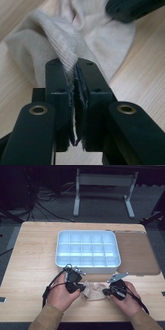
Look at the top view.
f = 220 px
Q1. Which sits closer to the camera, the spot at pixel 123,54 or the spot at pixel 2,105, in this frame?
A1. the spot at pixel 2,105

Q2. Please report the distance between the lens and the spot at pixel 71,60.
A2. approx. 11.4 centimeters

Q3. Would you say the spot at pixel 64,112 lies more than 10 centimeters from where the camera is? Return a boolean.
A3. false

